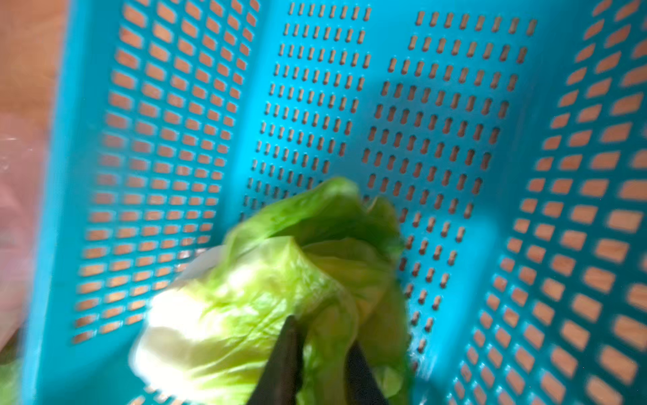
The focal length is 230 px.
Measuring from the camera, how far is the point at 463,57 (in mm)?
147

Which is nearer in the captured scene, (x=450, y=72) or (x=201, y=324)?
(x=201, y=324)

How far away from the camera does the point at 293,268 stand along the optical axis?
93 millimetres

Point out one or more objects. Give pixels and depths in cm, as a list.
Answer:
- basket (455, 105): 15.0 cm

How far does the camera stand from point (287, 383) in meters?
0.066

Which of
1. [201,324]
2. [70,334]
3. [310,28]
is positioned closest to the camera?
[201,324]

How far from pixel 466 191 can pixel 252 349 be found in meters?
0.151

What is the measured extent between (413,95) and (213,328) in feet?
0.590

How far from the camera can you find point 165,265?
17.3cm

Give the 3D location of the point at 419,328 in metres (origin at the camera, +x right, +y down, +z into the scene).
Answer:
(0.073, 0.086, 0.159)

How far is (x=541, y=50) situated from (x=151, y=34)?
0.226m

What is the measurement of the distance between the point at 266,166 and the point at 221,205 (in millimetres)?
51

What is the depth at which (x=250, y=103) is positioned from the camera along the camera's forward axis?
7.64 inches

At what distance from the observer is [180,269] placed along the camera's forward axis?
184 mm

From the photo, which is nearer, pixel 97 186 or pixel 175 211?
pixel 97 186

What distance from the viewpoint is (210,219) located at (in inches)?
7.68

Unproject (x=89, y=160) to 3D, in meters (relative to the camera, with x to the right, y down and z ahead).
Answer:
(-0.122, -0.019, 0.122)

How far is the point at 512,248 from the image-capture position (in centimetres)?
13.9
